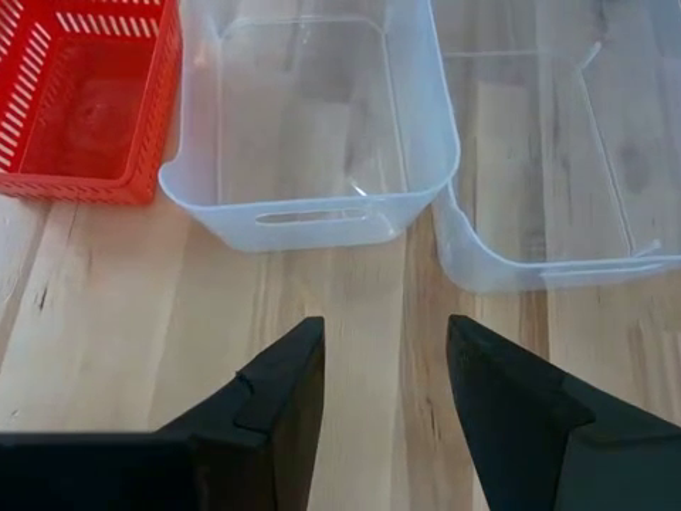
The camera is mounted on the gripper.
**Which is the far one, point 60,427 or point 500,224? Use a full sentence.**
Comparing how far point 60,427 and point 500,224 are from the camera, the farther is point 500,224.

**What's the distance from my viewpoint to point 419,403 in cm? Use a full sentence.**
Looking through the camera, point 419,403 is about 25.4 centimeters away.

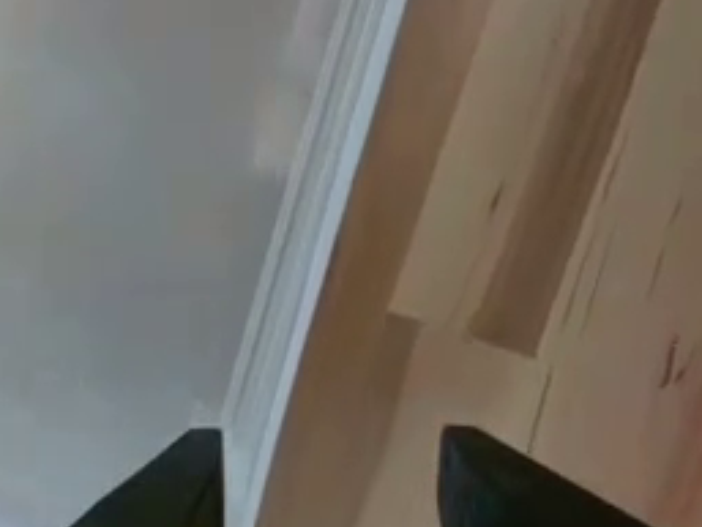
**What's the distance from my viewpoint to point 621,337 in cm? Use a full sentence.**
Looking through the camera, point 621,337 is about 25.8 centimeters away.

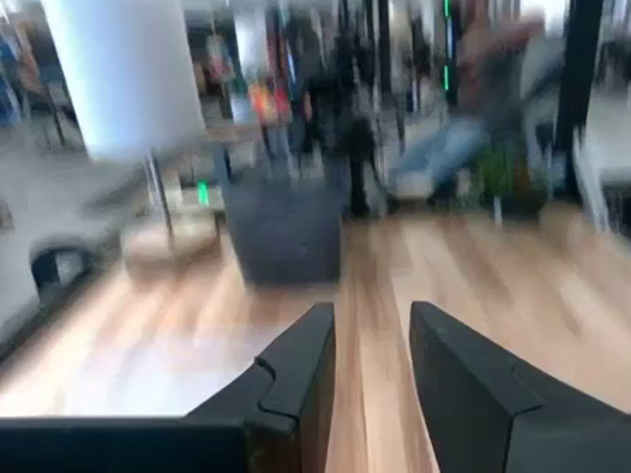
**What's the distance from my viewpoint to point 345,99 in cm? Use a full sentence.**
Looking through the camera, point 345,99 is about 57.3 centimeters away.

